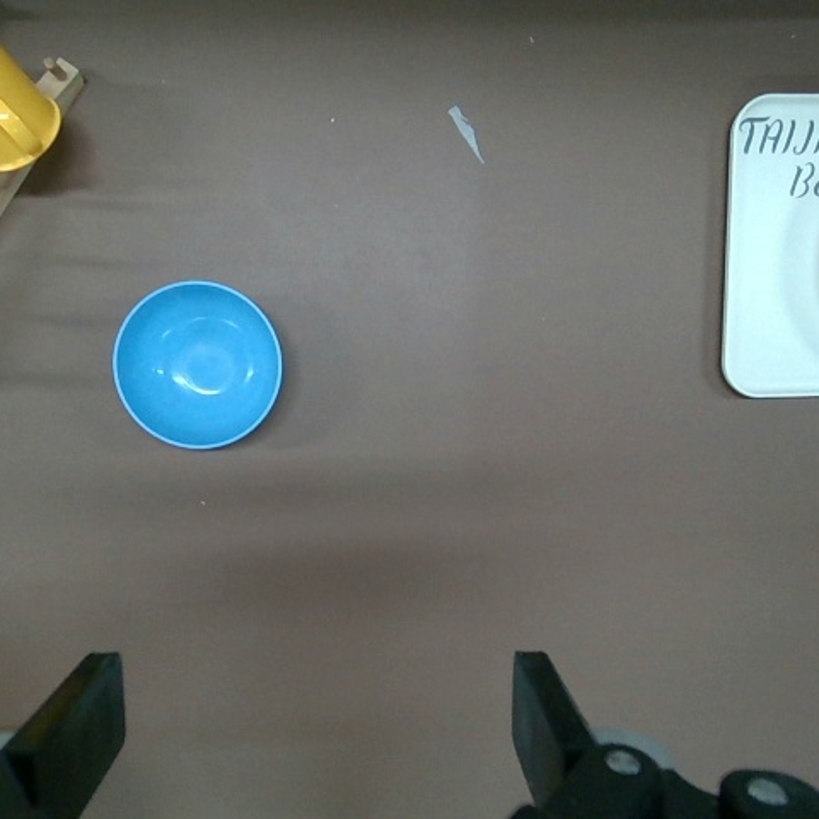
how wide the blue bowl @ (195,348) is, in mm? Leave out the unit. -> 133
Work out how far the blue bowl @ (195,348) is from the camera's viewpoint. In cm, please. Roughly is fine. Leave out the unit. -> 56
